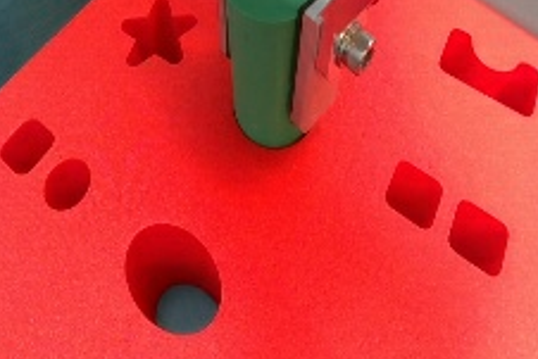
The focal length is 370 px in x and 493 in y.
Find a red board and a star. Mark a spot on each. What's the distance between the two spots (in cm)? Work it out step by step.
Red board: at (405, 253), depth ≈ 13.3 cm
Star: at (158, 34), depth ≈ 19.7 cm
Gap in the image plane ≈ 12.7 cm
Depth gap = 19.7 − 13.3 = 6.4 cm
Straight-line distance = √(gap in the image plane² + depth gap²) = √(12.7² + 6.4²) = 14.2 cm
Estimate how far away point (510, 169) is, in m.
0.147
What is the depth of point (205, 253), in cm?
13.6
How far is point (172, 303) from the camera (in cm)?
15.0
